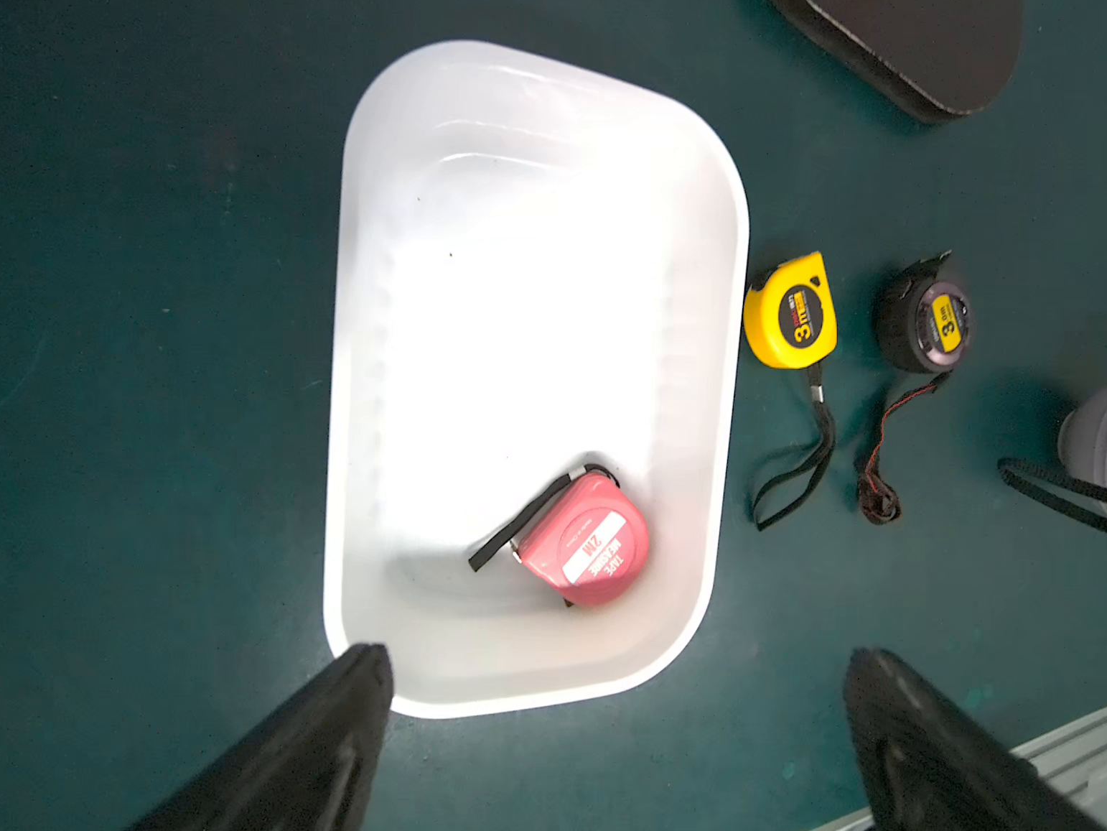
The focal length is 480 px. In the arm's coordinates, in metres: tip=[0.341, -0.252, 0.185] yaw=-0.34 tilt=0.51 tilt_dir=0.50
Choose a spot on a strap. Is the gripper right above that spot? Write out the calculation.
Strap: pixel (563, 481)
Spot straight below the gripper: (507, 479)
Gap right in the picture ≈ 0.029 m
Gap up in the picture ≈ -0.003 m
Picture right, in the arm's axes = (cos(yaw), sin(yaw)) = (cos(-0.34), sin(-0.34)) = (0.943, -0.333)
Picture up, in the arm's axes = (-sin(yaw), cos(yaw)) = (0.333, 0.943)
Move = gap right × picture right + gap up × picture up = 0.029 × (0.943, -0.333) + (-0.003) × (0.333, 0.943) = (0.026, -0.012) m
Goal = tip + move = (0.341, -0.252) + (0.026, -0.012) = (0.367, -0.264) m
Length of the move = √(0.026² + (-0.012)²) = 0.029 m
Lined up (within 0.02 m)? 0.029 ≥ 0.02, so no
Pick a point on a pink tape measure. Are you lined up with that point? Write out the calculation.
Pink tape measure: pixel (586, 544)
Spot straight below the gripper: (507, 479)
Gap right in the picture ≈ 0.036 m
Gap up in the picture ≈ -0.031 m
Picture right, in the arm's axes = (cos(yaw), sin(yaw)) = (cos(-0.34), sin(-0.34)) = (0.943, -0.333)
Picture up, in the arm's axes = (-sin(yaw), cos(yaw)) = (0.333, 0.943)
Move = gap right × picture right + gap up × picture up = 0.036 × (0.943, -0.333) + (-0.031) × (0.333, 0.943) = (0.024, -0.041) m
Goal = tip + move = (0.341, -0.252) + (0.024, -0.041) = (0.365, -0.293) m
Length of the move = √(0.024² + (-0.041)²) = 0.048 m
Lined up (within 0.02 m)? 0.048 ≥ 0.02, so no
